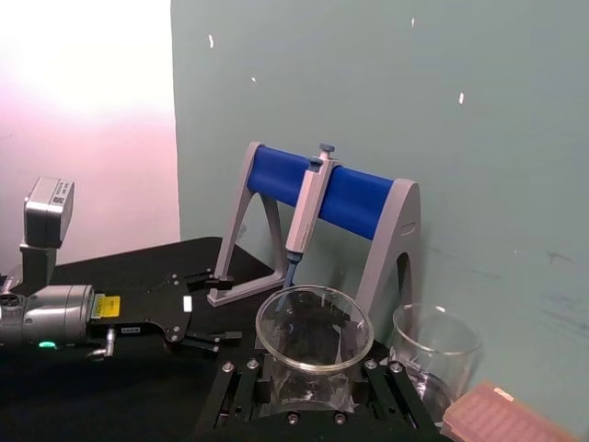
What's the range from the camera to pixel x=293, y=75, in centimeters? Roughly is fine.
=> Pixel x=293, y=75 sits about 62 centimeters away.
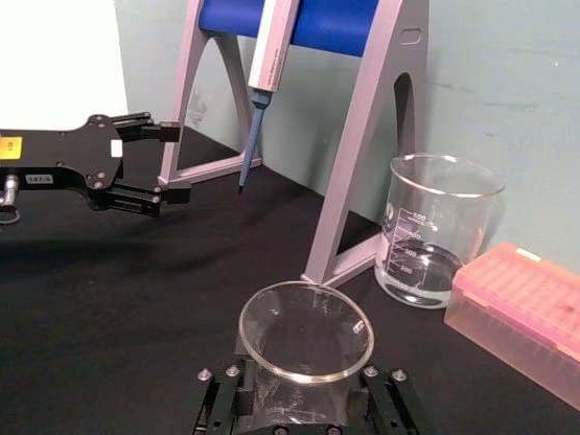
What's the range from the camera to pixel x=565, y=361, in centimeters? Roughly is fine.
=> Pixel x=565, y=361 sits about 29 centimeters away.
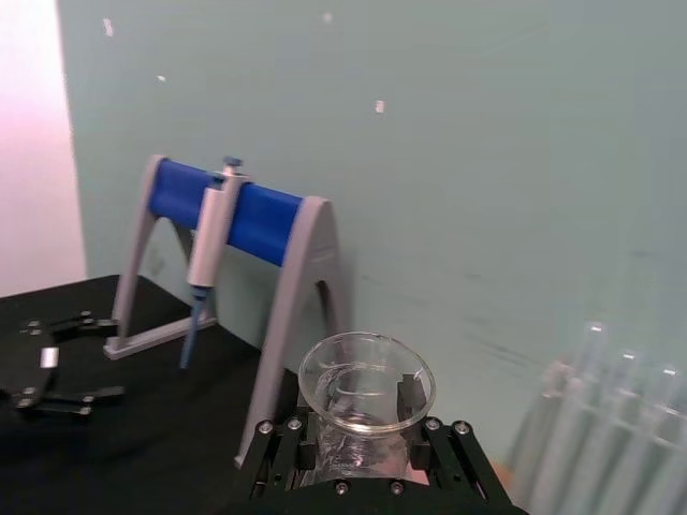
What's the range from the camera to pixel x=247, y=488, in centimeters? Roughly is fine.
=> Pixel x=247, y=488 sits about 12 centimeters away.
